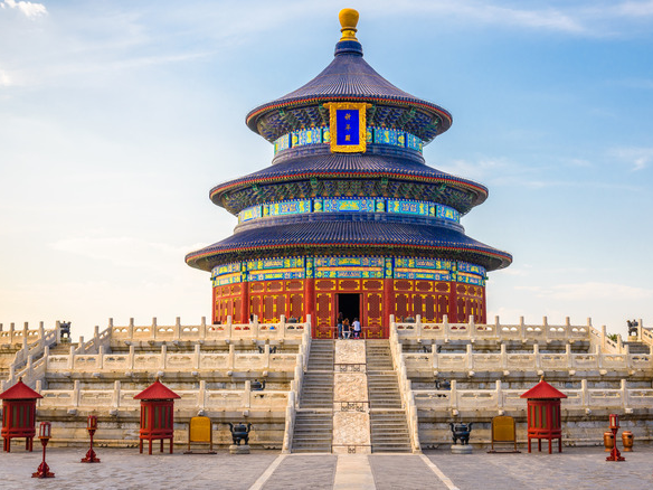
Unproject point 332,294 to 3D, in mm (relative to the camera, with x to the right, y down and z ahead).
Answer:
(346, 2783, 55571)

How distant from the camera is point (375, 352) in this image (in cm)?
4190

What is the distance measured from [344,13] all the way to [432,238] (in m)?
20.5

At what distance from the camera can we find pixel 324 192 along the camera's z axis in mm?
58895

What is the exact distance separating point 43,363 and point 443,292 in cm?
2466

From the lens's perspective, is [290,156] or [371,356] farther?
[290,156]

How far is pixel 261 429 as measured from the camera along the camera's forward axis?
34316 mm

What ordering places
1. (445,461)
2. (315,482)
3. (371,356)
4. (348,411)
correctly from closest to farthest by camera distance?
1. (315,482)
2. (445,461)
3. (348,411)
4. (371,356)

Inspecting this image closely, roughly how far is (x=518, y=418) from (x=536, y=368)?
13.8 feet

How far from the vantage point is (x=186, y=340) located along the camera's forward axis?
4410cm

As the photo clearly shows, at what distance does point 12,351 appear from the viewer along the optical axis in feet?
161

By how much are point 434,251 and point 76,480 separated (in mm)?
34195

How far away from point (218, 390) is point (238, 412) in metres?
1.38

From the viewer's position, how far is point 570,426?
34.9m

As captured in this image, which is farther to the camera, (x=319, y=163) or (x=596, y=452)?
(x=319, y=163)

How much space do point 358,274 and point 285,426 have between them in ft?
75.6

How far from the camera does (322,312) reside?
55272 millimetres

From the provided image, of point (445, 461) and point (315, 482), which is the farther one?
point (445, 461)

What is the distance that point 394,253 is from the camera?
182 ft

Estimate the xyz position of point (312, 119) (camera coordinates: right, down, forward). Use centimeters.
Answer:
(-87, -787, 6220)

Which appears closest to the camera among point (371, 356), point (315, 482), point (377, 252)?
point (315, 482)

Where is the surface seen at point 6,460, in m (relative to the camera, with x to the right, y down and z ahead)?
(-9.82, 6.60, 30.72)

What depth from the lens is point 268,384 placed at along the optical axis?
38.3 metres
